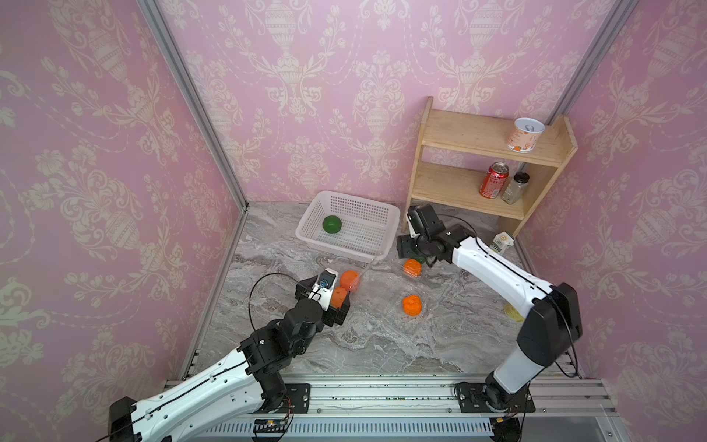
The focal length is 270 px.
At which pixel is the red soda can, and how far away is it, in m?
(492, 182), 0.885 m
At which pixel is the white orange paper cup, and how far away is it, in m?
(524, 137), 0.724 m
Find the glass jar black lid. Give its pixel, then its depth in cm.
(513, 195), 89.8 cm
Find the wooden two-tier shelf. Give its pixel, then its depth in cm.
(486, 138), 80.2 cm
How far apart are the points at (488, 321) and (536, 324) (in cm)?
49.4
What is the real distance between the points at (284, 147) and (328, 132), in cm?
18.5
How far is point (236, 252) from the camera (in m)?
1.07
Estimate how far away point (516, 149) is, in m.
0.76
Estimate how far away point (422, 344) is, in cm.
85.0
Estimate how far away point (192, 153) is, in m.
0.90
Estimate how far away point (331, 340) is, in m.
0.86
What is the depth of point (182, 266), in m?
0.86
